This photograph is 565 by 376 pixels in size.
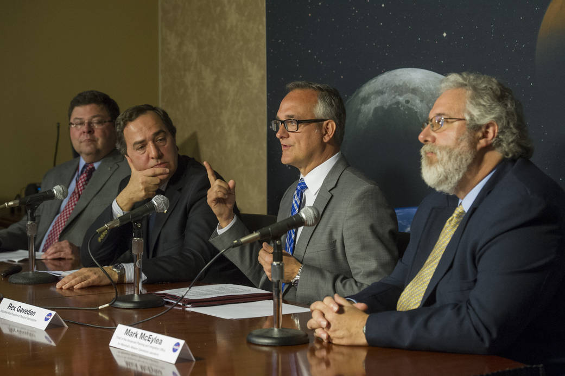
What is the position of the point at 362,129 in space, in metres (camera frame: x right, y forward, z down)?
(0.43, 3.59, -0.32)

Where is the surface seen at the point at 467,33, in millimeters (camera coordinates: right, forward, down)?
(831, 3010, -697)

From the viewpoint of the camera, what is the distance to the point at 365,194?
2.68 meters

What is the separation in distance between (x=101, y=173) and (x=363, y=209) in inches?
81.2

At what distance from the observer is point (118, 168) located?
4.12 m

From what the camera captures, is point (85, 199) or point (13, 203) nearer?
point (13, 203)

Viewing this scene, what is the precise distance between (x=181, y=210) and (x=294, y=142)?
69 cm

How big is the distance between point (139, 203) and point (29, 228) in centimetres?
74

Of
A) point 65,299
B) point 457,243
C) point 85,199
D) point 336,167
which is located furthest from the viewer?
point 85,199

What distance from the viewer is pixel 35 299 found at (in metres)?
2.40

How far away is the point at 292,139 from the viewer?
296cm

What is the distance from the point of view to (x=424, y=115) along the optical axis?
3234 mm

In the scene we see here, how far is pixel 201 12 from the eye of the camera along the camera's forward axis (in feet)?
16.7

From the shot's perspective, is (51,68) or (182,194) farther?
(51,68)

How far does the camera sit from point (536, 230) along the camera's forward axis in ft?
5.63

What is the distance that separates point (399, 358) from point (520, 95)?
63.9 inches

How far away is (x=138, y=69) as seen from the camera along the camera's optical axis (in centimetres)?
575

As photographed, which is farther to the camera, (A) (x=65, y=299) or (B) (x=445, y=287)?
(A) (x=65, y=299)

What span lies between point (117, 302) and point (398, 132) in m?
1.74

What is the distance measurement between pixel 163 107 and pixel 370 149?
2.66 m

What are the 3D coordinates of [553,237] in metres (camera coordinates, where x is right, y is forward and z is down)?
(0.70, 1.72, 0.13)

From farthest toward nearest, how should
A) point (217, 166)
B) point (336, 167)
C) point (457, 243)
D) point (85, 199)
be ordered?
1. point (217, 166)
2. point (85, 199)
3. point (336, 167)
4. point (457, 243)

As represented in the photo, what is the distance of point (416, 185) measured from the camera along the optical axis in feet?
10.8
